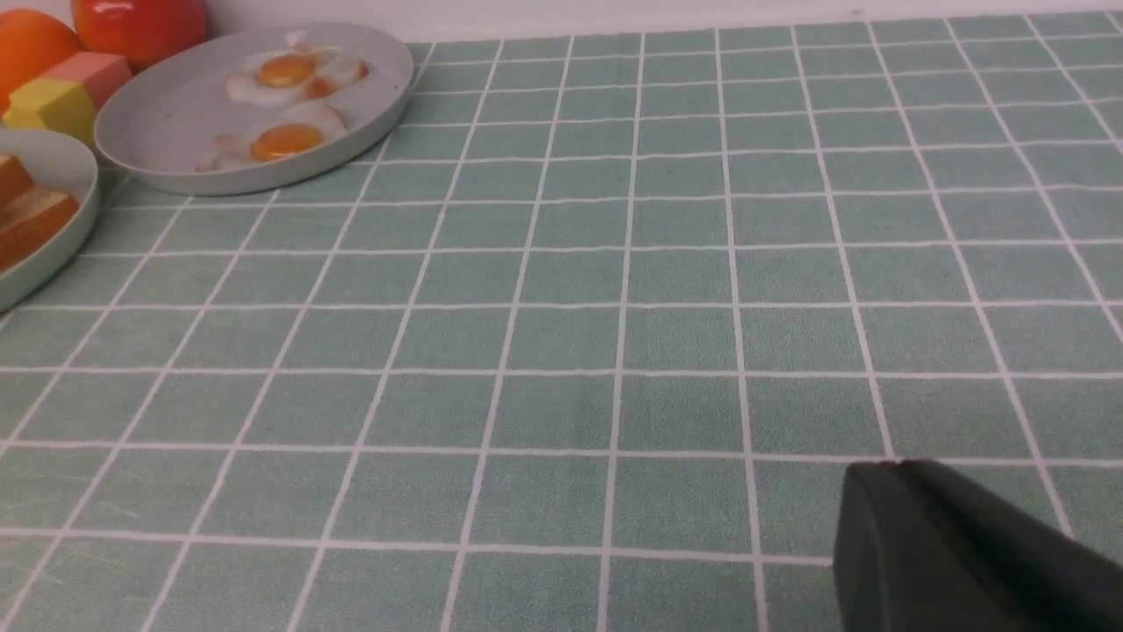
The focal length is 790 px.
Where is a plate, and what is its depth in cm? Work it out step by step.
Pixel: (169, 111)
Opposite edges: (96, 141), (410, 81)
Apparent span = sqrt((410 - 96)^2 + (141 - 81)^2) = 320 px
Real span: about 18.4 cm
Depth = focal length * real span / apparent span = 790 * 18.4 / 320 = 45.4 cm
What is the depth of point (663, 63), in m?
0.512
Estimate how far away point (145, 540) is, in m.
0.282
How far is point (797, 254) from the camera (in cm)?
36.2
